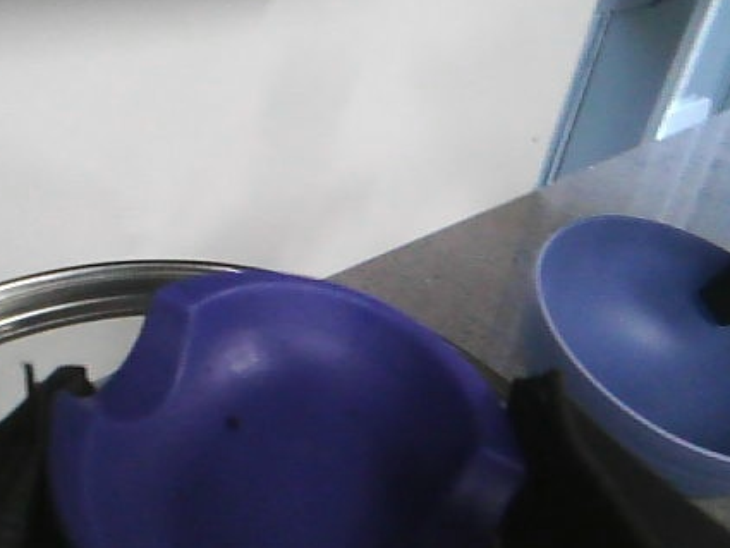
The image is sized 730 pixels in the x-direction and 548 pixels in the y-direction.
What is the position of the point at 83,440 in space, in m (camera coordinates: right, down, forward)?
(-0.032, 0.019, 0.097)

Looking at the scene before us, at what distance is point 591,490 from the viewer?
8.8 cm

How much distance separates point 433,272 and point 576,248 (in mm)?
259

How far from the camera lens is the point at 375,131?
2.045 ft

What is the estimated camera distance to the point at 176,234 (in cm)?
52.2

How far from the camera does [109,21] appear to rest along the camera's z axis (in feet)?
1.341

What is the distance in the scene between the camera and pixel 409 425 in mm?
119

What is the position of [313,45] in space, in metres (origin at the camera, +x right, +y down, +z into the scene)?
(-0.032, -0.145, 0.527)

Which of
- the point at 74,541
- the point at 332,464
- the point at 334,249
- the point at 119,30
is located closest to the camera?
the point at 74,541

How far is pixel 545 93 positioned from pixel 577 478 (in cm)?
73.5

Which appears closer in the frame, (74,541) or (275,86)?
(74,541)

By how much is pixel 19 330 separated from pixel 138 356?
0.068m

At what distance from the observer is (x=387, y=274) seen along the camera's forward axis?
700mm

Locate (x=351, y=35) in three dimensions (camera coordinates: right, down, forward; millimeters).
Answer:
(-9, -157, 547)

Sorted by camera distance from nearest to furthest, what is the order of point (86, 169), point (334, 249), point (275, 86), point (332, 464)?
point (332, 464)
point (86, 169)
point (275, 86)
point (334, 249)

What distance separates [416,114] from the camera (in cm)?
65.0

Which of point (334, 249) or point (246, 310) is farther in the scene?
point (334, 249)

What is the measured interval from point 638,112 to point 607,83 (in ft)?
0.266

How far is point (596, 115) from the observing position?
67.04 inches

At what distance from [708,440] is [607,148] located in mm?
1367

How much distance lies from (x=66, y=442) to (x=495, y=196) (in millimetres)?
753

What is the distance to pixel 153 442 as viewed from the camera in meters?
0.107

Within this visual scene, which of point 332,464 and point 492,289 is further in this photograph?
point 492,289
